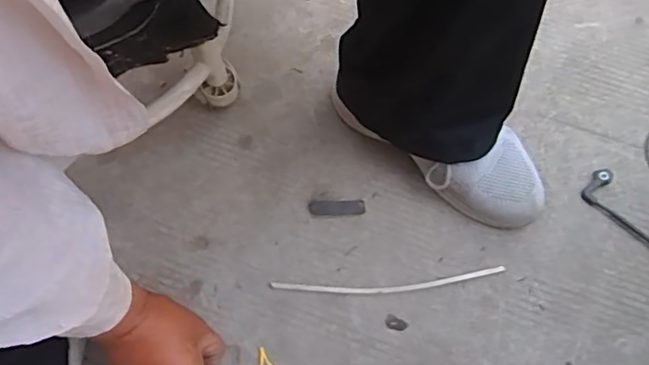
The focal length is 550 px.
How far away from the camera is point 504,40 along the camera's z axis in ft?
1.30

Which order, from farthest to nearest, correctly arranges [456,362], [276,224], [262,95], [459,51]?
[262,95], [276,224], [456,362], [459,51]

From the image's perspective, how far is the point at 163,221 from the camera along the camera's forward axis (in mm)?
562

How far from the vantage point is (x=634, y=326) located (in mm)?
513

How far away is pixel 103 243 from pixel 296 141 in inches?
10.60

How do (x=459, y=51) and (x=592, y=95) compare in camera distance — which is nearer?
(x=459, y=51)

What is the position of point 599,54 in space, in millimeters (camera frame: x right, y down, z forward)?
(316, -147, 630)

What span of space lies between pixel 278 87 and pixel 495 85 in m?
0.27

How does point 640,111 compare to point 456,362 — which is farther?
point 640,111

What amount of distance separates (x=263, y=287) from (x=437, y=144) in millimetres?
214

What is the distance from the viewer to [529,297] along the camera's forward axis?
0.53 meters

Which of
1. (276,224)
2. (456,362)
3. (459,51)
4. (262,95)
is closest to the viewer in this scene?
(459,51)

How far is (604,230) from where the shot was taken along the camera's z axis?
0.55 metres

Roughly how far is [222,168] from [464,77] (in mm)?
278

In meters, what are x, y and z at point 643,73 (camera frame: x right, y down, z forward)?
(0.362, -0.124, 0.620)

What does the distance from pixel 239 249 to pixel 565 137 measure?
14.42 inches

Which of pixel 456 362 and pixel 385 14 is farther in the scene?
pixel 456 362

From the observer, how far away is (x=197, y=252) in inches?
21.63

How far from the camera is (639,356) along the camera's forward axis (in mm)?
502

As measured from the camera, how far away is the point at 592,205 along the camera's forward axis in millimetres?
559

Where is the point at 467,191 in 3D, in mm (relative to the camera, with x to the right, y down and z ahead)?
(138, 9, 529)

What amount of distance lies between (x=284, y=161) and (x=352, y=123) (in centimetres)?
8.5

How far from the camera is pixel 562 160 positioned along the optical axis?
0.58m
